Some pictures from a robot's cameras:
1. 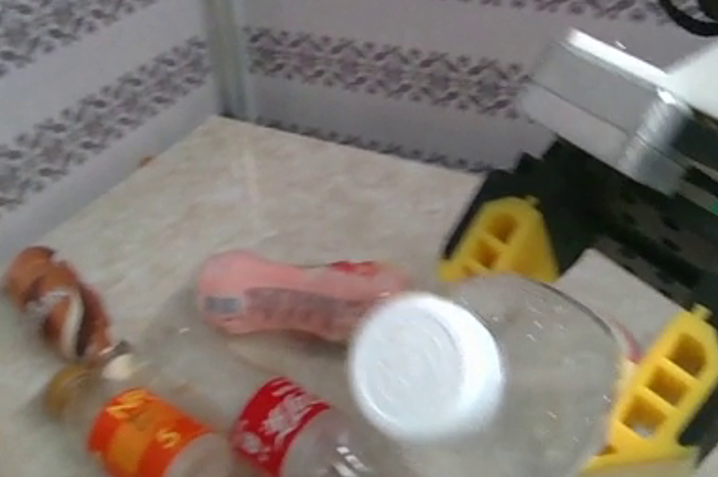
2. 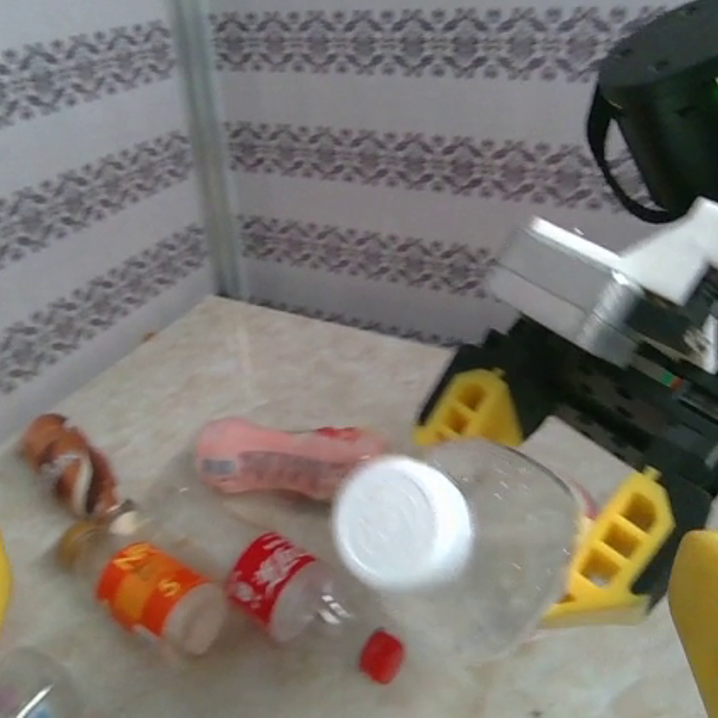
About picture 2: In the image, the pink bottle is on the left.
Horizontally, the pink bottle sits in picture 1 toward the left.
